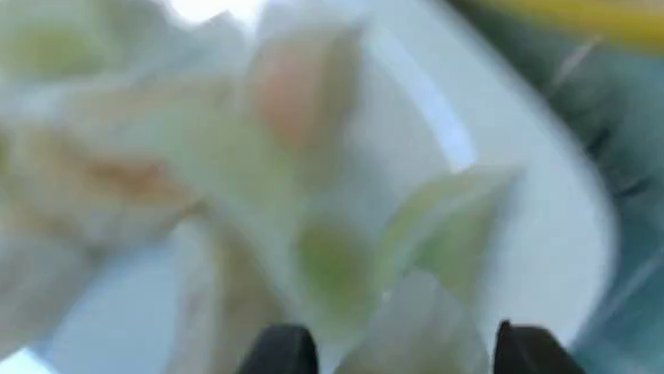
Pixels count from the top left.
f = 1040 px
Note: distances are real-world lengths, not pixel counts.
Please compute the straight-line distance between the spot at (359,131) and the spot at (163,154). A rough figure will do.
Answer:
2 inches
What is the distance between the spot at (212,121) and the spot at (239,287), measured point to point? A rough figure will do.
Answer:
2 inches
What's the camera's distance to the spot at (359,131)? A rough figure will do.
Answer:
11 inches
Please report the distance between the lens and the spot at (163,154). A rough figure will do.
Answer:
11 inches
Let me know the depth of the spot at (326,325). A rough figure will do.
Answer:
11 inches
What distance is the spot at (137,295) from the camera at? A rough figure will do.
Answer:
12 inches
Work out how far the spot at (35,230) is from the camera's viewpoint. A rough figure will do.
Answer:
11 inches
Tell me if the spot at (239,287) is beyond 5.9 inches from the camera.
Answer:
Yes
